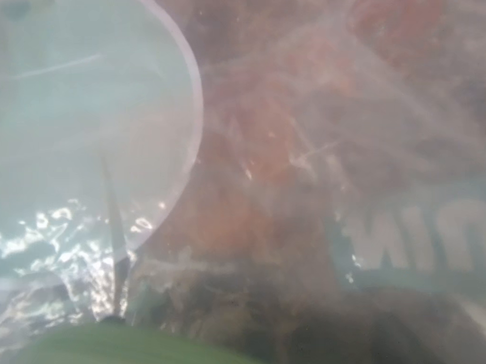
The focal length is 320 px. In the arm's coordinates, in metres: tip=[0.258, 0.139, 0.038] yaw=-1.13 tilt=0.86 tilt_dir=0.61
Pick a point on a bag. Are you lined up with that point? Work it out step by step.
Bag: pixel (286, 116)
Spot straight below the gripper: (264, 322)
Error right in the picture ≈ 0.012 m
Error up in the picture ≈ 0.079 m
Picture right, in the arm's axes = (cos(yaw), sin(yaw)) = (cos(-1.13), sin(-1.13)) = (0.427, -0.904)
Picture up, in the arm's axes = (-sin(yaw), cos(yaw)) = (0.904, 0.427)
Move = error right × picture right + error up × picture up = 0.012 × (0.427, -0.904) + 0.079 × (0.904, 0.427) = (0.077, 0.023) m
Target = tip + move = (0.258, 0.139) + (0.077, 0.023) = (0.335, 0.162) m
Length of the move = √(0.077² + 0.023²) = 0.080 m
Lined up (within 0.02 m)? 0.080 ≥ 0.02, so no
